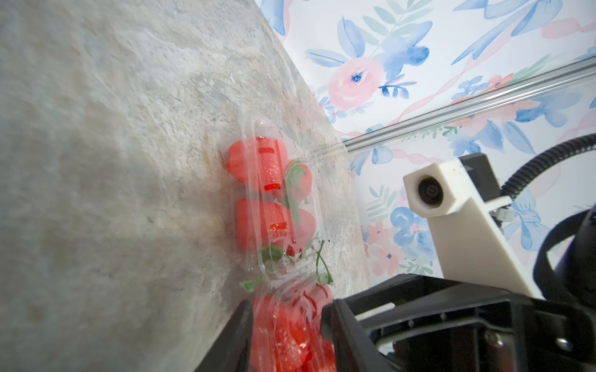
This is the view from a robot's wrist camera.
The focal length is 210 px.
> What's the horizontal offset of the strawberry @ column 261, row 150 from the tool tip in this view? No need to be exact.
2 cm left
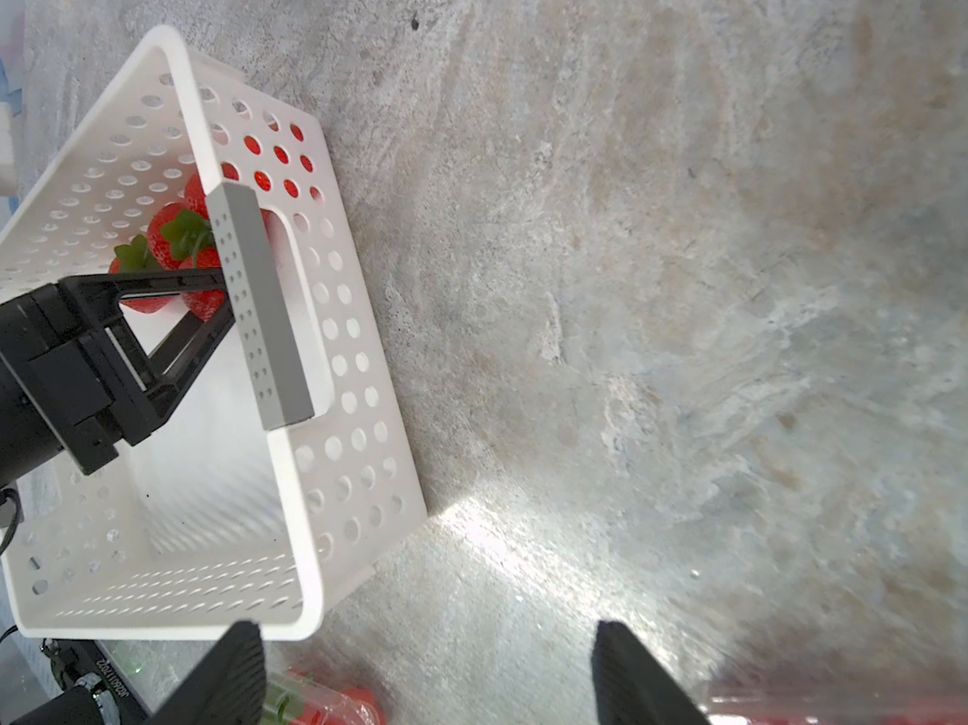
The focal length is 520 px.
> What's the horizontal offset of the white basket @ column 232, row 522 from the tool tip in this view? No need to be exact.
13 cm left
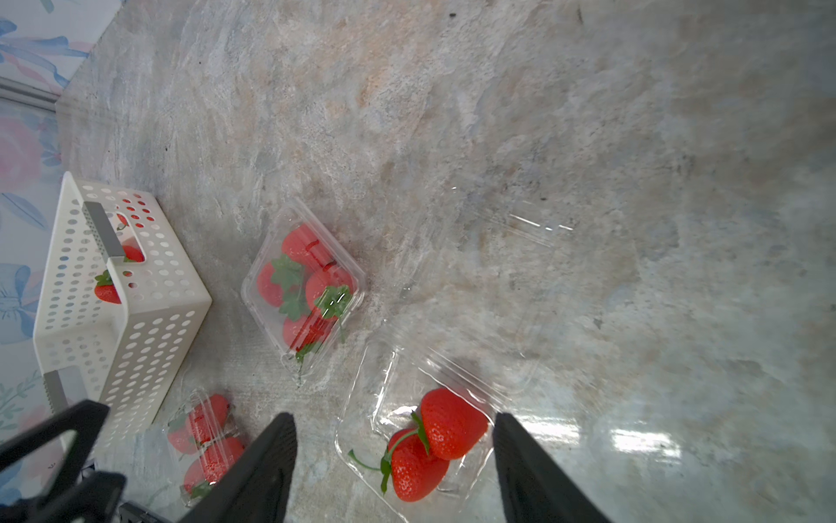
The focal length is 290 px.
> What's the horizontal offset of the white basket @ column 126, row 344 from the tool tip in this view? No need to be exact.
27 cm left
